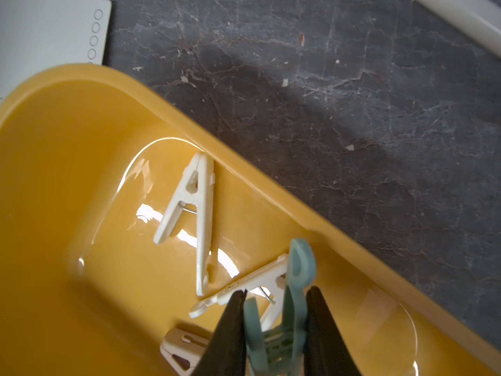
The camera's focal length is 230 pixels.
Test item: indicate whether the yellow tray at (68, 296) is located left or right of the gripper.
Left.
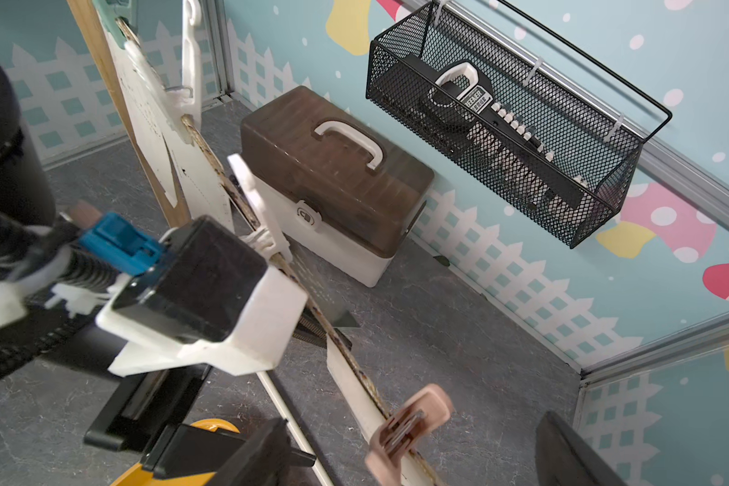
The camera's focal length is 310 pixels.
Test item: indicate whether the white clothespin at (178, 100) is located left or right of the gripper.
Left.
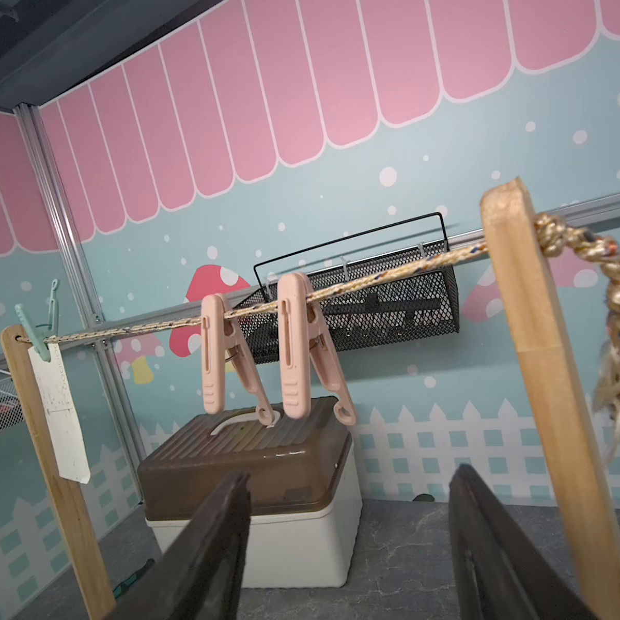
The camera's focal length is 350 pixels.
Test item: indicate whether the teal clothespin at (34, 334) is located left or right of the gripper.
Left.
